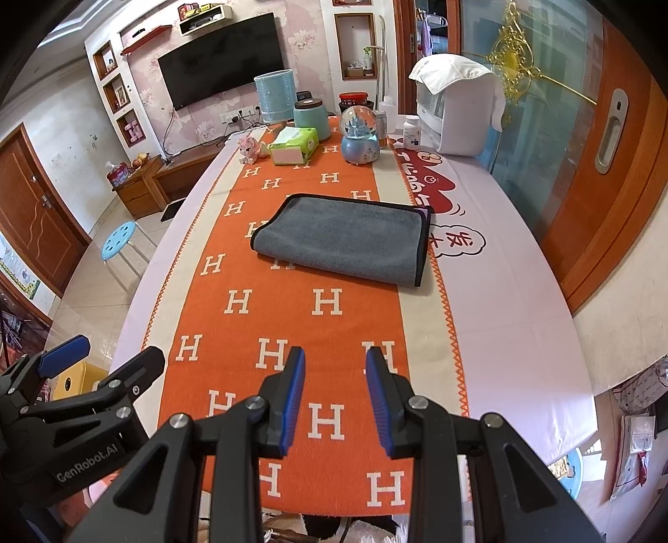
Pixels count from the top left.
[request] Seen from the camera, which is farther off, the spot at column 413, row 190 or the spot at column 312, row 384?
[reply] spot at column 413, row 190
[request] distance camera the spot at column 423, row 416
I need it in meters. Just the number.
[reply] 0.071
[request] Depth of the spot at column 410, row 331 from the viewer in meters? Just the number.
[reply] 0.341
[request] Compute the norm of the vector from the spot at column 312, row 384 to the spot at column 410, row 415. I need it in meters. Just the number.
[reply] 0.260
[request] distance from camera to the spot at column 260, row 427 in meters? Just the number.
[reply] 0.070
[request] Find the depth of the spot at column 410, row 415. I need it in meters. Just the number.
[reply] 0.073
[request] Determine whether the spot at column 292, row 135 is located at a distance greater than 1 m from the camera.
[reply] No.
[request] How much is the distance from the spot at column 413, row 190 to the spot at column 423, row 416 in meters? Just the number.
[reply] 0.547
